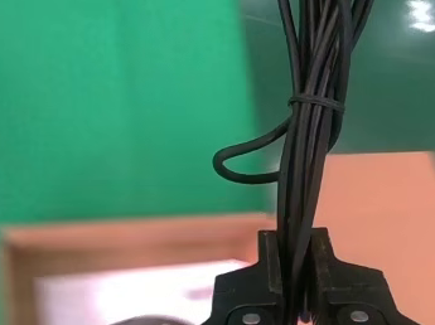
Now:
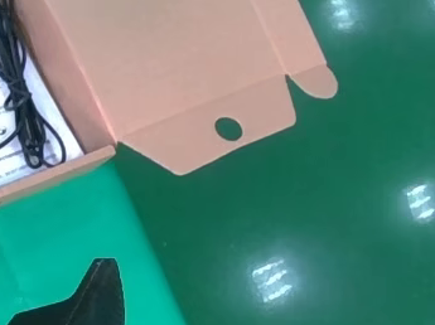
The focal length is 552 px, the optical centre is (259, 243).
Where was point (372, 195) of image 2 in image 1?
out of view
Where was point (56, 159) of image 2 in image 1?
out of view
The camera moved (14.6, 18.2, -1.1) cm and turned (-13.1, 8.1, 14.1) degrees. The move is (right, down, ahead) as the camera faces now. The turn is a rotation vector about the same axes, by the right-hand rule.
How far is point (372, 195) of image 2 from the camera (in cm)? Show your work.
Same point in image 1: out of view, so can't triangulate
Estimated depth ≈ 56.4 cm
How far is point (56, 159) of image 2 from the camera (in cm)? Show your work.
Same point in image 1: out of view, so can't triangulate
Estimated depth ≈ 41.7 cm
